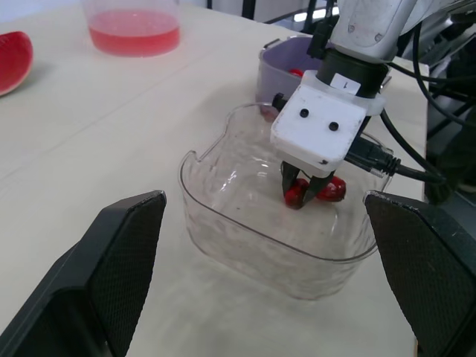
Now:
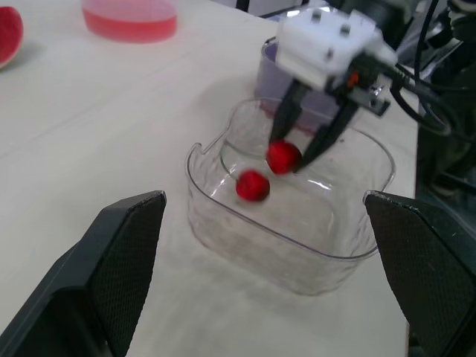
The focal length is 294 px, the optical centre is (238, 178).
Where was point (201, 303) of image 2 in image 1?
[200, 309]
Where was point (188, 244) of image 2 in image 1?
[188, 251]
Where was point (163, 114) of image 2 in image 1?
[165, 124]
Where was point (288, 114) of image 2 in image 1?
moved
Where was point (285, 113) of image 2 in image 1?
moved
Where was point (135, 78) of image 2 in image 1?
[139, 91]
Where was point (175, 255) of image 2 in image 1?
[175, 263]
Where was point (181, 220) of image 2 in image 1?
[182, 228]
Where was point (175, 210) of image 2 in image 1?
[175, 219]
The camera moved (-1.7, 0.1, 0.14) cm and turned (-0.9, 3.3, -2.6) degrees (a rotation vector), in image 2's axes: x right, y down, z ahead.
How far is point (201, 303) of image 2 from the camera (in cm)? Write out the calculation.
In image 1: (200, 309)
Lens distortion: small
Without the rotation = (200, 309) rotated by (0.9, -3.3, 2.6) degrees = (177, 303)
Parallax in x = 177 - 201 = -24 px
Pixels from centre = 177 - 238 = -61 px
Depth = (focal length * move right - pixels from centre * move ahead) / parallax = (294 * (-1.7) - (-61) * 0.14) / (-24) = (-499.8 - (-8.54)) / (-24) = -491.26 / (-24) = 20.5 cm
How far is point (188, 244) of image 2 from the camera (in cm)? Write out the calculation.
In image 1: (188, 251)
Lens distortion: small
Without the rotation = (188, 251) rotated by (0.9, -3.3, 2.6) degrees = (167, 244)
Parallax in x = 167 - 188 = -21 px
Pixels from centre = 167 - 238 = -71 px
Depth = (focal length * move right - pixels from centre * move ahead) / parallax = (294 * (-1.7) - (-71) * 0.14) / (-21) = (-499.8 - (-9.94)) / (-21) = -489.86 / (-21) = 23.3 cm
